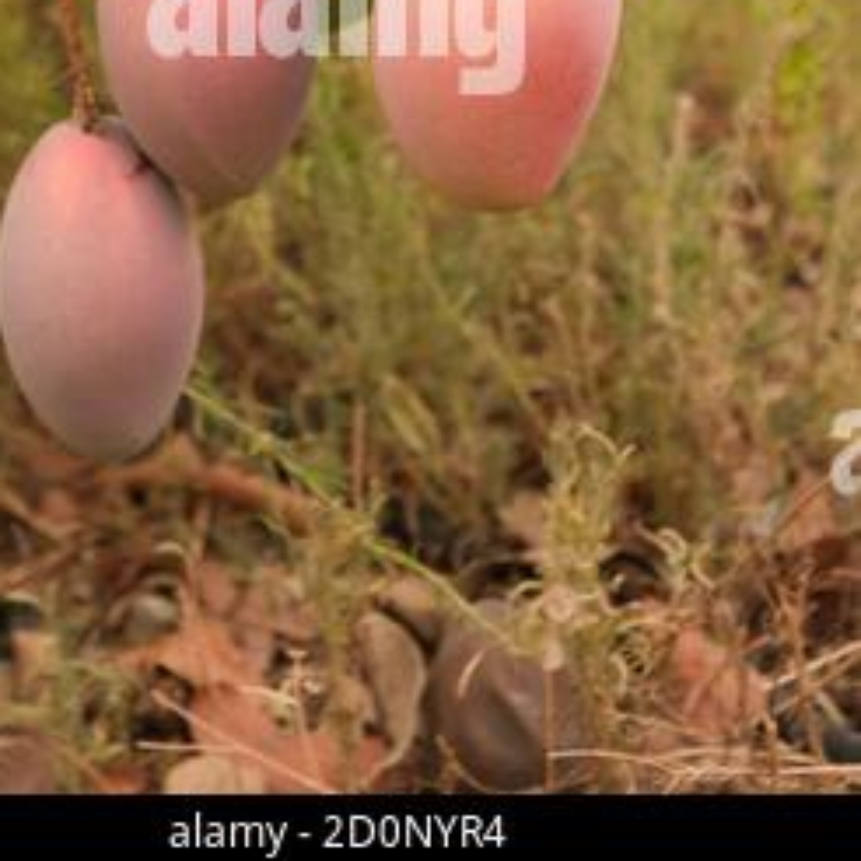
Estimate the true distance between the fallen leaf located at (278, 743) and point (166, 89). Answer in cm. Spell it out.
Fifty-one centimetres.
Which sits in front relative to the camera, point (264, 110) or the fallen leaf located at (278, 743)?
Point (264, 110).
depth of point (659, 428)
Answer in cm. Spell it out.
One hundred eighty-two centimetres.
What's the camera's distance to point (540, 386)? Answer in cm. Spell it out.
One hundred ninety centimetres.
